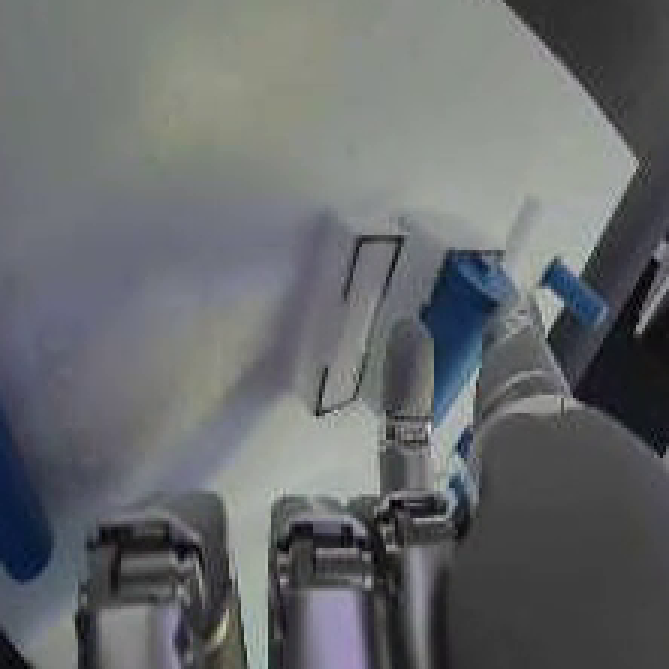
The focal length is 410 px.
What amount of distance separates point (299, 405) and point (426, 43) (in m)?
0.106

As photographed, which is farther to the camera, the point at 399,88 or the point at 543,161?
the point at 543,161

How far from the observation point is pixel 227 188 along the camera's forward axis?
98mm

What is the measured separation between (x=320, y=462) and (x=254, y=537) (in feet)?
0.135

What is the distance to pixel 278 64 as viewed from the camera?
9.0 cm

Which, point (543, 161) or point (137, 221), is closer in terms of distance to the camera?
point (137, 221)

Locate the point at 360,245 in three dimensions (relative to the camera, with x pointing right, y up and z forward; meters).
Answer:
(0.007, 0.020, 0.116)

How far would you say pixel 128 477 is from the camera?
115mm

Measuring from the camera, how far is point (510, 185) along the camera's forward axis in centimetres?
16.8

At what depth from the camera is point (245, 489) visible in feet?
0.513

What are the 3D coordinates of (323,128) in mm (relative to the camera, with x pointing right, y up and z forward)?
(-5, 43, 105)

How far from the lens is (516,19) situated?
119 mm

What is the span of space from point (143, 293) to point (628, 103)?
0.856 feet

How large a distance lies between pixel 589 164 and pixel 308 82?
0.189 meters

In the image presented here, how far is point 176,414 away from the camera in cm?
11.9

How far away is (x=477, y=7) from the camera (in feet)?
0.356

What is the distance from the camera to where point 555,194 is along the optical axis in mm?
197

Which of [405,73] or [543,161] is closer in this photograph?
[405,73]

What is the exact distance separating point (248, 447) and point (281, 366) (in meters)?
0.028

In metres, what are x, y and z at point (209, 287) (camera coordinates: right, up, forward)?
(-0.033, 0.010, 0.108)

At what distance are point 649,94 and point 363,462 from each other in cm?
27.0
